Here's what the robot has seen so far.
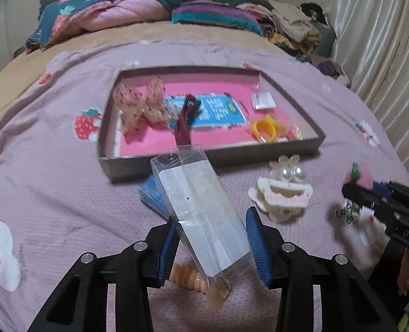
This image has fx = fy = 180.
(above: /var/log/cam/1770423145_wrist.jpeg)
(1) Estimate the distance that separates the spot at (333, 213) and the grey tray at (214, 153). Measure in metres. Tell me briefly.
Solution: Roughly 0.178 m.
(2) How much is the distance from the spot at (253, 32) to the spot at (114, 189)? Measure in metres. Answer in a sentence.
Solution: It comes to 1.300 m.
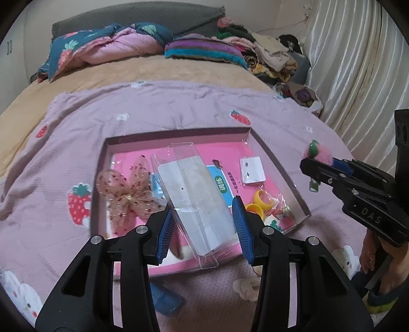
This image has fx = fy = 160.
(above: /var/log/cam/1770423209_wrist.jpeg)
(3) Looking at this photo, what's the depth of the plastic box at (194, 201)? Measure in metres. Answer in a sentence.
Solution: Its depth is about 0.103 m.
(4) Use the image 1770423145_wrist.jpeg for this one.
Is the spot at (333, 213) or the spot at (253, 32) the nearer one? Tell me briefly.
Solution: The spot at (333, 213), it seems.
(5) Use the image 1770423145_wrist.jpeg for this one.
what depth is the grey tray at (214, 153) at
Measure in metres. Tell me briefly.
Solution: Maybe 0.188 m.
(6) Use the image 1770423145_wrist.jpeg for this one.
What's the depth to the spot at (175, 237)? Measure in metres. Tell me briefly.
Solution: Roughly 0.094 m from the viewpoint.
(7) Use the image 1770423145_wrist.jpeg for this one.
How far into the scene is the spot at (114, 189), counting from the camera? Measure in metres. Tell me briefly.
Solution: Roughly 0.179 m from the viewpoint.
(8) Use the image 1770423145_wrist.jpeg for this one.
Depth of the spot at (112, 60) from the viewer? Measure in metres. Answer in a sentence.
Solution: I'd say 0.377 m.
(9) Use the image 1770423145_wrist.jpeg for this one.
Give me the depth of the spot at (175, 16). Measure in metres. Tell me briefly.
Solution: 0.849 m, roughly.
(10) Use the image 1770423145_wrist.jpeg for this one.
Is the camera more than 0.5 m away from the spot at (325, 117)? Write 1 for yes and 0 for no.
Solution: 0
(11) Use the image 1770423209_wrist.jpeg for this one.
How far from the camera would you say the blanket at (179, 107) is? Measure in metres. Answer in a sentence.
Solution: That's 0.398 m.
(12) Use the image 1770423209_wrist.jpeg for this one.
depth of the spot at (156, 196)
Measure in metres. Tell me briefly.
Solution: 0.222 m.
